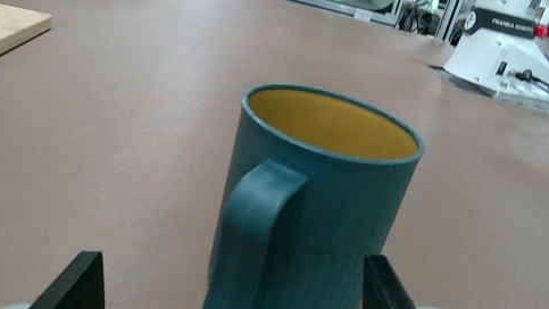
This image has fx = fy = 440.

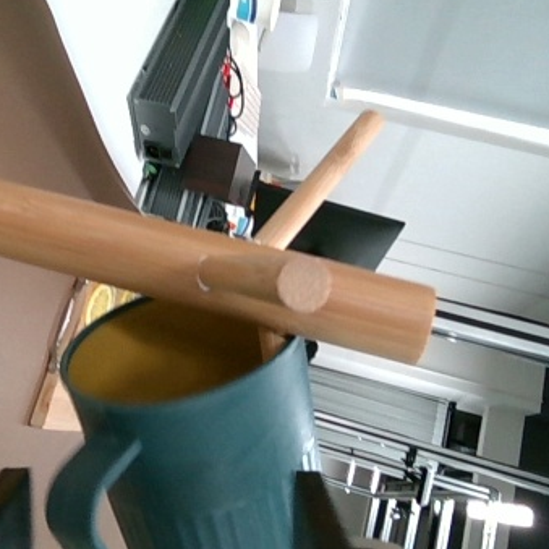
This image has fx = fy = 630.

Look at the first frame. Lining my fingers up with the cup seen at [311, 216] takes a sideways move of 0.03 m to the right.
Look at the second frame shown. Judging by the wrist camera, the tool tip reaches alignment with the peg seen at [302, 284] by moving up.
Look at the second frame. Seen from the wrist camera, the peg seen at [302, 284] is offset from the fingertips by 0.04 m to the right.
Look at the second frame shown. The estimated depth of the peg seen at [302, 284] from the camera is 0.18 m.
